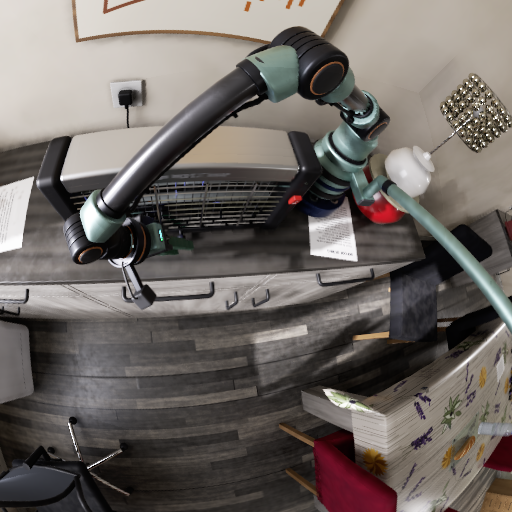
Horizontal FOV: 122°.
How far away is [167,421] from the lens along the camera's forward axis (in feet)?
3.56

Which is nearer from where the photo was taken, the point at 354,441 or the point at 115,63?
the point at 115,63

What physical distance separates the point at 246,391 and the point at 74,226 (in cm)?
136.2

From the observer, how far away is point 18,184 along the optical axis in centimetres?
41.3

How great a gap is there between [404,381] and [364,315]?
77.5 centimetres

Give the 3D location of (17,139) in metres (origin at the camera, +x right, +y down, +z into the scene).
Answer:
(-0.754, -0.368, 0.425)

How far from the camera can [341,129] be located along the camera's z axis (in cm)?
43.3

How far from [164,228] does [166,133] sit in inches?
7.22

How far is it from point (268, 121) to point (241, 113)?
9.1cm

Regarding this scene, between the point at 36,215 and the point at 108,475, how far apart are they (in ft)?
5.04

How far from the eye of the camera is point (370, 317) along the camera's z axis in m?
1.68

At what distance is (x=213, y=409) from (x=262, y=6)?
166.4 cm

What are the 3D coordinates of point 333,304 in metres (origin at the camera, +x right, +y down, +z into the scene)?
(0.549, 0.344, 1.624)

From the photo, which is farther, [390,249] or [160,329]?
[160,329]

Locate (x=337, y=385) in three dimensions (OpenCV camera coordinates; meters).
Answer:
(0.561, 0.891, 1.429)

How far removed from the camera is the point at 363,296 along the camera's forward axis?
1.72 meters

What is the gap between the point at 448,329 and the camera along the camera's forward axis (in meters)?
1.38

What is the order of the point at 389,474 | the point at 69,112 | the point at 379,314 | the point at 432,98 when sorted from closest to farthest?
the point at 69,112, the point at 432,98, the point at 389,474, the point at 379,314

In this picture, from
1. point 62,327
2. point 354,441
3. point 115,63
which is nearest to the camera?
point 115,63

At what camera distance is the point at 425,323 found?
122.7 centimetres

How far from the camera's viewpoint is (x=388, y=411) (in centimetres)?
68.4

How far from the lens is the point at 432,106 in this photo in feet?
1.87
